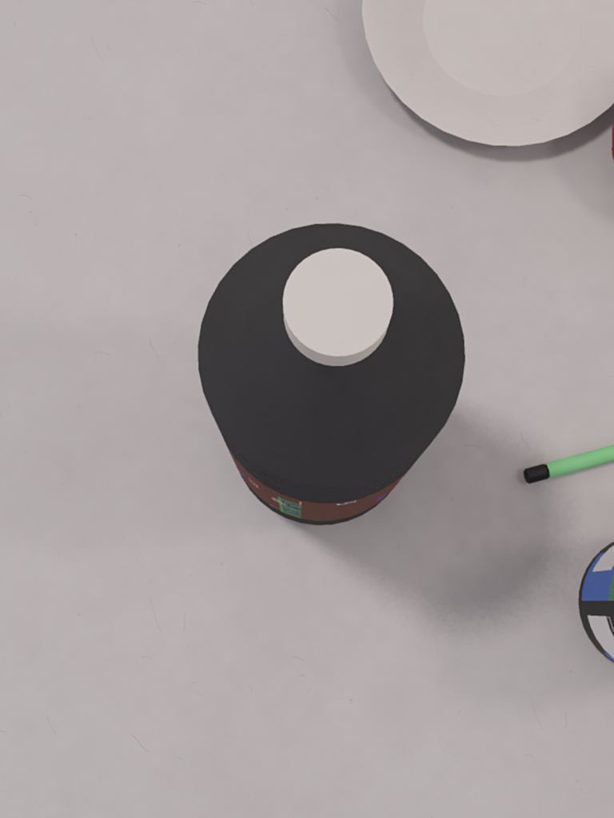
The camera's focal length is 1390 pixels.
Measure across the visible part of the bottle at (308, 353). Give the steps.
True size ~ 8.6 cm
Opposite edges: (220, 281), (425, 448)
Size in the image = sqrt((425 - 220)**2 + (448 - 281)**2) = 264 px
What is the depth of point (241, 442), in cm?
44.7
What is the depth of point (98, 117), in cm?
70.8
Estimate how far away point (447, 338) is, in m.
0.442
